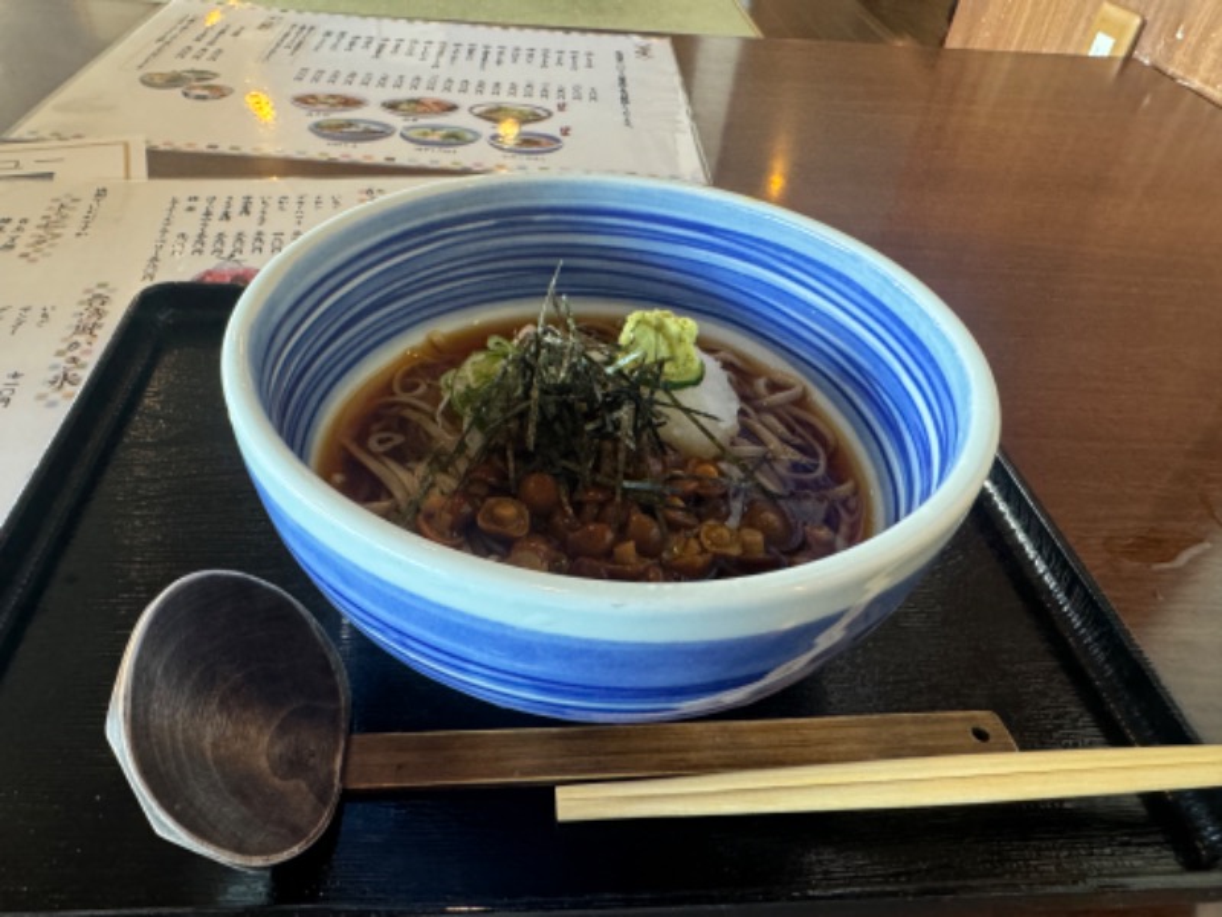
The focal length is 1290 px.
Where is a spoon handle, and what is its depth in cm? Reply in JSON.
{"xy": [656, 748], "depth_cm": 32.4}
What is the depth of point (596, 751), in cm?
32.3
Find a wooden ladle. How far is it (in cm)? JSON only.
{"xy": [297, 754], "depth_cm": 32.4}
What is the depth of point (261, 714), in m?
0.330
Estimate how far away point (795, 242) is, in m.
0.402
